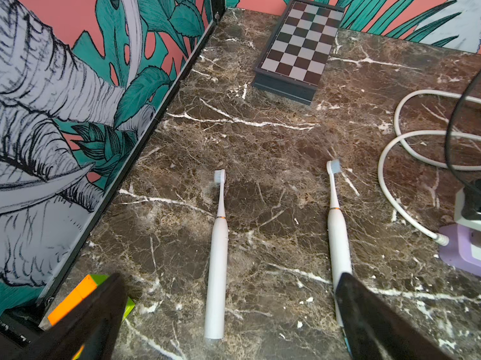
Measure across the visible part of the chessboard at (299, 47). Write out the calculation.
Real span ≈ 12.3 cm
Opposite edges: (270, 37), (328, 58)
Span in pixels = √((328 - 270)² + (58 - 37)²) = 62 px
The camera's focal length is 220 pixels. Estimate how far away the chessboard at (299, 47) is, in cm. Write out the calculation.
Distance = focal length · real span / span in pixels = 220 · 12.3 / 62 = 43.6 cm
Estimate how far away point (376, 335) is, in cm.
7.1
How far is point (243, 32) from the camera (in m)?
0.526
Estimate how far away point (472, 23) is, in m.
0.451
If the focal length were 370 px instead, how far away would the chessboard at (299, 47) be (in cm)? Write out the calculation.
Distance = focal length · real span / span in pixels = 370 · 12.3 / 62 = 73.4 cm
